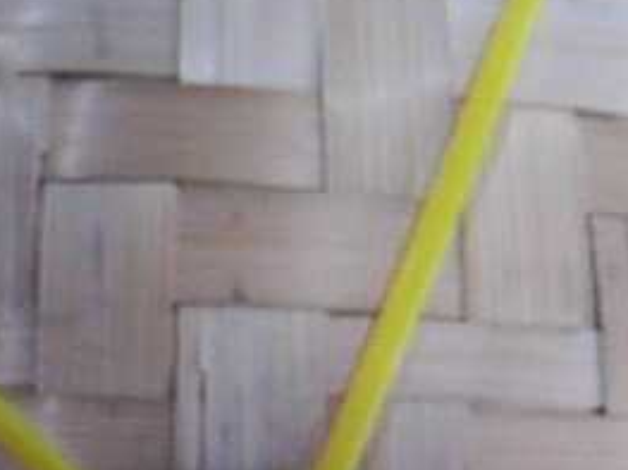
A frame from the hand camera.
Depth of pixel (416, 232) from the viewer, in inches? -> 5.8
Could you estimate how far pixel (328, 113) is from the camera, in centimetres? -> 15.0
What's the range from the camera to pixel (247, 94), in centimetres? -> 14.9
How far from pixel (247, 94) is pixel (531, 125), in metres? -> 0.038
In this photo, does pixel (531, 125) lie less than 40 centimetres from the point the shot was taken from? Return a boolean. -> true
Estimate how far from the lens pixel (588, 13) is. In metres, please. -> 0.164
